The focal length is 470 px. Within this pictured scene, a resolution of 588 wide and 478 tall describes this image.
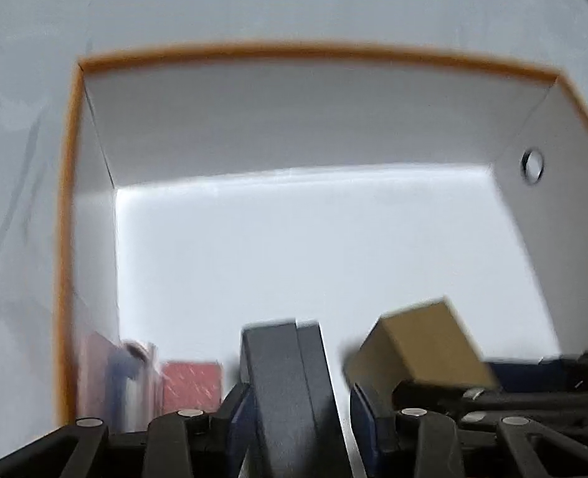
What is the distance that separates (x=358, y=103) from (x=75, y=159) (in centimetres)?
15.6

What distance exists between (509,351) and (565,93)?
0.17 m

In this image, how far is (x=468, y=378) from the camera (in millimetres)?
182

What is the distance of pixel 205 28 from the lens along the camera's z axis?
1.289 ft

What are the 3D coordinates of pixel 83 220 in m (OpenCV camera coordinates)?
(-0.092, -0.009, 0.191)

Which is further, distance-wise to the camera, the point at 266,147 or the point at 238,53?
the point at 266,147

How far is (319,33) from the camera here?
1.359 feet

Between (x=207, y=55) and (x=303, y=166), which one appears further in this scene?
(x=303, y=166)

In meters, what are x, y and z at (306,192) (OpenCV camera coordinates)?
(0.008, -0.030, 0.307)

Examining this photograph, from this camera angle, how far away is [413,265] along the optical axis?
294mm

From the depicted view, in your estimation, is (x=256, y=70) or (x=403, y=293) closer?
(x=256, y=70)

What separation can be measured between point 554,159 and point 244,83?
204mm

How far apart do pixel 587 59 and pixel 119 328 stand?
65.5 centimetres

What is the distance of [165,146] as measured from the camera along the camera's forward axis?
0.855ft

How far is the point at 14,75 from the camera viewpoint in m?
0.33

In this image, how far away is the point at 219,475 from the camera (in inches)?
3.83

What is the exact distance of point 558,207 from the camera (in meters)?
0.28
